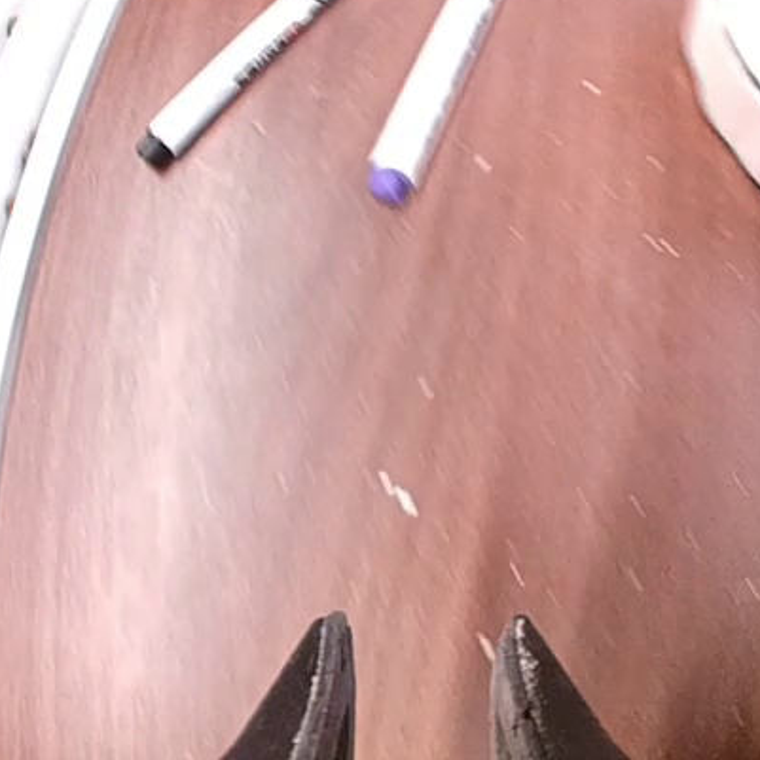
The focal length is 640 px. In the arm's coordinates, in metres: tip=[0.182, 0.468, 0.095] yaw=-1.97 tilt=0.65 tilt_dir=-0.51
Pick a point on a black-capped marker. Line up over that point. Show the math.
Black-capped marker: at (281, 25)
Where the gripper would land: (399, 563)
Offset right in the picture ~ -0.036 m
Offset up in the picture ~ 0.164 m
Picture right, in the arm's axes = (cos(yaw), sin(yaw)) = (cos(-1.97), sin(-1.97)) = (-0.389, -0.921)
Picture up, in the arm's axes = (-sin(yaw), cos(yaw)) = (0.921, -0.389)
Move = offset right * picture right + offset up * picture up = -0.036 * (-0.389, -0.921) + 0.164 * (0.921, -0.389) = (0.165, -0.031) m
Target = tip + move = (0.182, 0.468) + (0.165, -0.031) = (0.347, 0.437) m
Length of the move = sqrt(0.165**2 + (-0.031)**2) = 0.168 m
Lined up before moving (within 0.02 m)? 0.168 >= 0.02, so no
